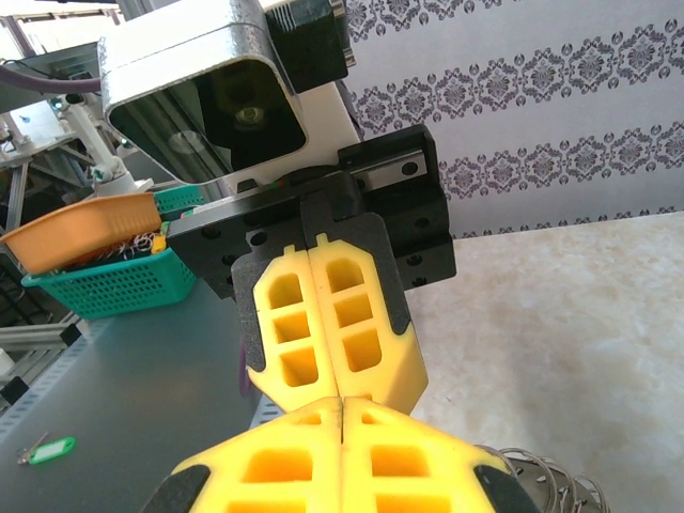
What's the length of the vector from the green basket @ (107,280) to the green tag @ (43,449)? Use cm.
25.1
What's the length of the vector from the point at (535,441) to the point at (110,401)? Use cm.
49.4
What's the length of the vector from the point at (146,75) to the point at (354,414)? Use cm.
8.8
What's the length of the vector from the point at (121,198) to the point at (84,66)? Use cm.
28.9
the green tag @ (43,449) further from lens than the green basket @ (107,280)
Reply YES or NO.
NO.
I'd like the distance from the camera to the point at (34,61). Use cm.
68.4
